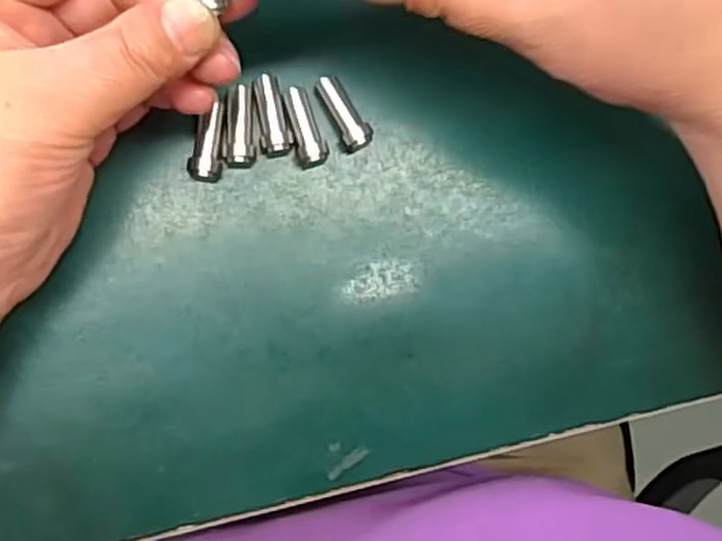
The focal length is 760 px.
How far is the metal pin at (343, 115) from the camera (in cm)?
26.5
